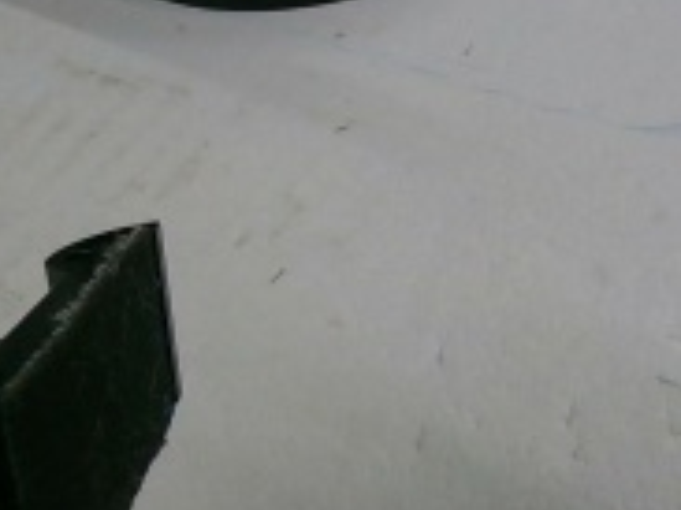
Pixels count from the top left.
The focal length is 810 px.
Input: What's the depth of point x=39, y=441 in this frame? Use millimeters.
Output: Around 77 millimeters
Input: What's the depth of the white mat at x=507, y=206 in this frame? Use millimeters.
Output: Around 185 millimeters
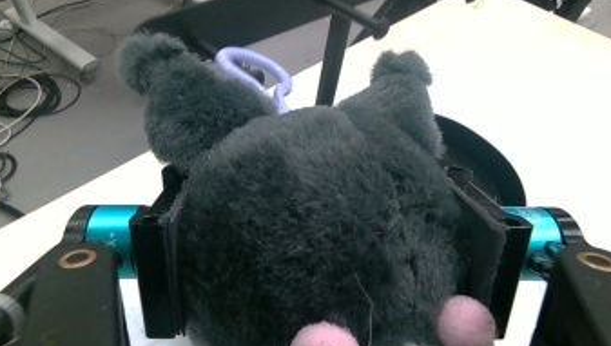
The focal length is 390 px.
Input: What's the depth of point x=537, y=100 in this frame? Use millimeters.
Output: Around 489 millimeters
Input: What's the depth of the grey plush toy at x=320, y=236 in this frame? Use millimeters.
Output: Around 73 millimeters
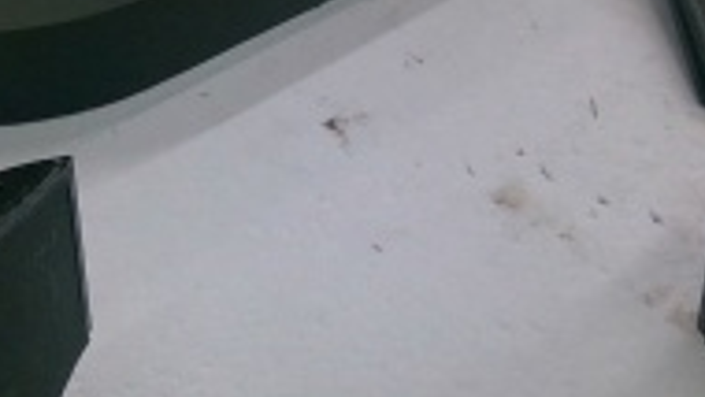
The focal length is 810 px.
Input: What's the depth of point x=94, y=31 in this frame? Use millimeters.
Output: Around 204 millimeters
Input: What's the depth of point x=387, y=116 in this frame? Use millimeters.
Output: Around 230 millimeters
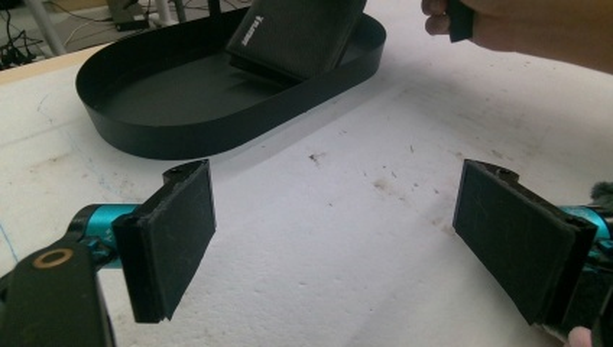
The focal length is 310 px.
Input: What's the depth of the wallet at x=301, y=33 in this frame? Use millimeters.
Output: Around 277 millimeters
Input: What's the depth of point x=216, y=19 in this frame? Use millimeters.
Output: Around 319 millimeters
